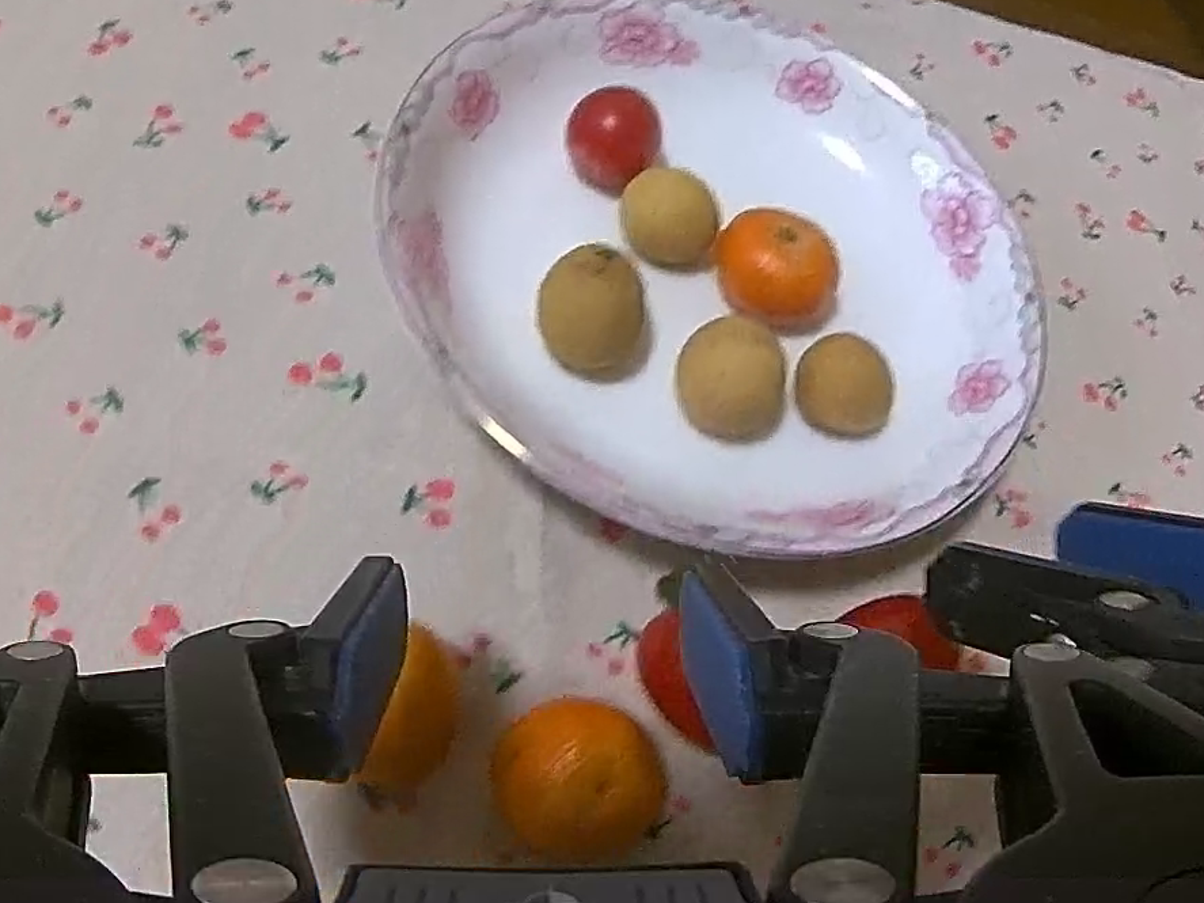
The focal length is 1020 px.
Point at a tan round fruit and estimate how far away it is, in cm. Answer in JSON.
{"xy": [729, 374], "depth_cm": 24.1}
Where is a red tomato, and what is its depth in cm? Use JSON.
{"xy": [616, 135], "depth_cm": 27.8}
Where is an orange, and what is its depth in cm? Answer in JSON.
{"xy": [578, 778], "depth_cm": 18.6}
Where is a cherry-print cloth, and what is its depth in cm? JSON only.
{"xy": [35, 337], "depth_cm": 23.8}
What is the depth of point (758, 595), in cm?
24.2
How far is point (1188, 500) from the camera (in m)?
0.28
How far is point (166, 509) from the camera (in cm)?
22.3
